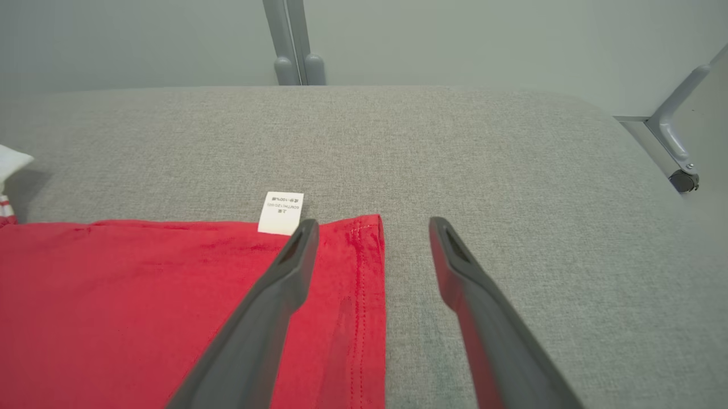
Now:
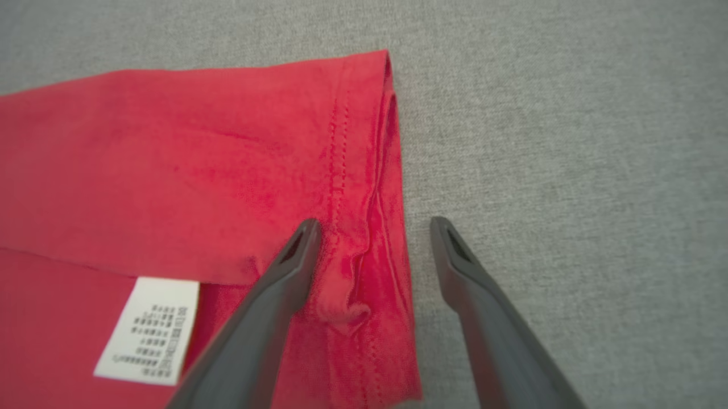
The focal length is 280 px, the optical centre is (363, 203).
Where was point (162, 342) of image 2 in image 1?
out of view
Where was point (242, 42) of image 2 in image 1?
hidden
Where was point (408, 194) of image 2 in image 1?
out of view
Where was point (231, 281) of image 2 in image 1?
out of view
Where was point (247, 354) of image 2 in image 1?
on the gripper
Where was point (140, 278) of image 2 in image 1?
out of view
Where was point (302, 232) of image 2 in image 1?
on the gripper
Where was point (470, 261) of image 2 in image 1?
on the gripper
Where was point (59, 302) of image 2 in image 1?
out of view
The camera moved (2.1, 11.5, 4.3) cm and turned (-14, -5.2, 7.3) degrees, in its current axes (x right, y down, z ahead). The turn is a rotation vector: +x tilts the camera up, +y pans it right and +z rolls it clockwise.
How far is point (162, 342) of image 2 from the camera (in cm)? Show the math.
Match in image 1: out of view, so can't triangulate
Estimated depth ~ 9.5 cm
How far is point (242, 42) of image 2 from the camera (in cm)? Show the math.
Match in image 1: hidden, so can't triangulate
Estimated depth ~ 13.6 cm
